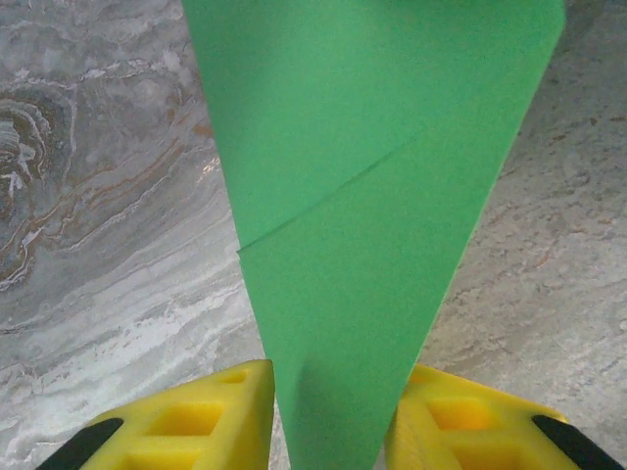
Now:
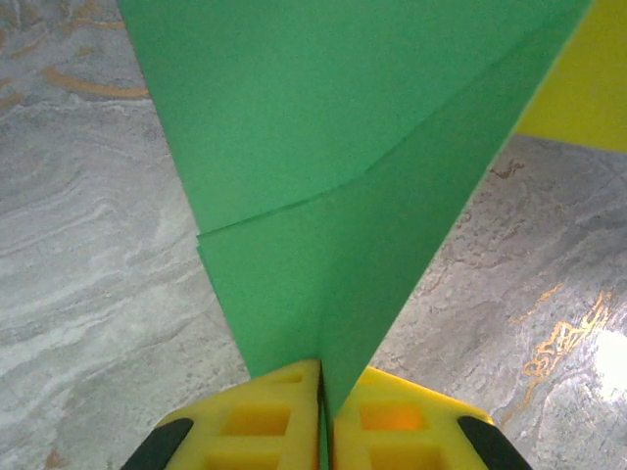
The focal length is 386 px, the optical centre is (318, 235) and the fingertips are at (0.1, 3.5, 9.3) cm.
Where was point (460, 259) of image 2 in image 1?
[578, 230]
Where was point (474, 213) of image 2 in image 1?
[594, 175]
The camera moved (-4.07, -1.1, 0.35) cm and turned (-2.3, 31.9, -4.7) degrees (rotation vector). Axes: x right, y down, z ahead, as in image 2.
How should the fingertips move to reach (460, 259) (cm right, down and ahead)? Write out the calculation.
In image 1: (578, 230)
Lens distortion: small
Corrected for the turn = (578, 230) rotated by (2.3, -31.9, 4.7) degrees = (332, 226)
Disparity in x = 332 − 460 = -128 px
Pixels from centre = 332 − 318 = 14 px
Depth = (focal length × move right − pixels from centre × move ahead) / disparity = (386 × (-4.07) − 14 × 0.35) / (-128) = (-1571.02 − 4.9) / (-128) = -1575.92 / (-128) = 12.3 cm
Right of the camera = (x − centre x) × depth / focal length = (460 − 318) × 12.3 / 386 = 4.5 cm
Down from the camera = (y − centre y) × depth / focal length = (259 − 235) × 12.3 / 386 = 0.8 cm
Offset = (right, down, depth) − fingertips = (4.5, 0.8, 12.3) − (0.1, 3.5, 9.3) = (4.4, -2.7, 3.0) cm
If I closed now, would that point be between the fingertips? no
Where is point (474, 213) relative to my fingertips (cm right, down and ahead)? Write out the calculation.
In image 1: (594, 175)
Lens distortion: small
Corrected for the turn = (594, 175) rotated by (2.3, -31.9, 4.7) degrees = (347, 182)
Disparity in x = 347 − 474 = -127 px
Pixels from centre = 347 − 318 = 29 px
Depth = (focal length × move right − pixels from centre × move ahead) / disparity = (386 × (-4.07) − 29 × 0.35) / (-127) = (-1571.02 − 10.15) / (-127) = -1581.17 / (-127) = 12.5 cm
Right of the camera = (x − centre x) × depth / focal length = (474 − 318) × 12.5 / 386 = 5.1 cm
Down from the camera = (y − centre y) × depth / focal length = (213 − 235) × 12.5 / 386 = -0.7 cm
Offset = (right, down, depth) − fingertips = (5.1, -0.7, 12.5) − (0.1, 3.5, 9.3) = (5.0, -4.2, 3.2) cm
If I closed now, would that point be between the fingertips? no
